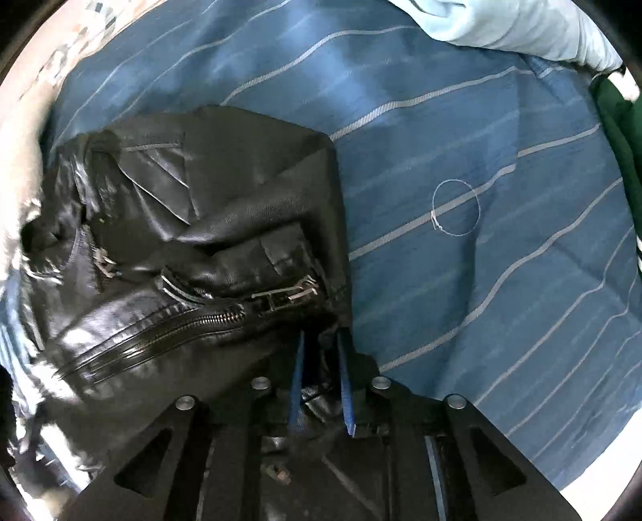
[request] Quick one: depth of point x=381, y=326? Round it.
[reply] 14 centimeters.
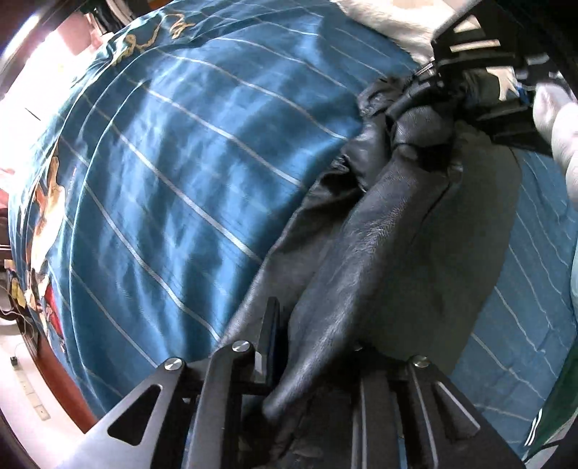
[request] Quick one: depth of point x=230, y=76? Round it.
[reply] 19 centimeters.
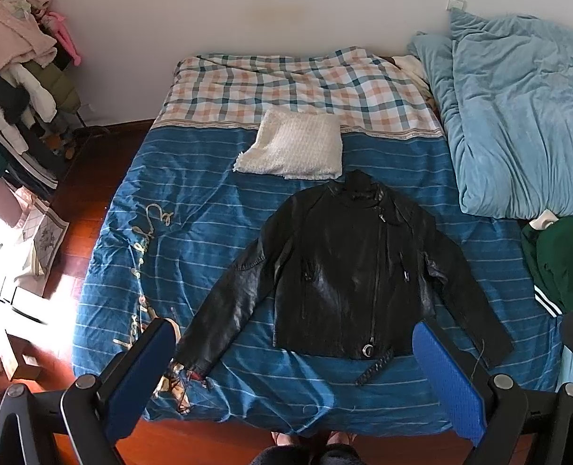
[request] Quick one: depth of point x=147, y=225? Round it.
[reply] 97 centimeters.
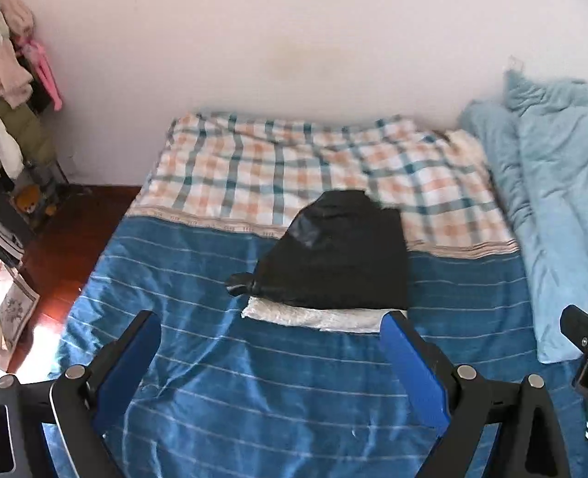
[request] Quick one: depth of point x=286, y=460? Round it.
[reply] 39 centimeters.
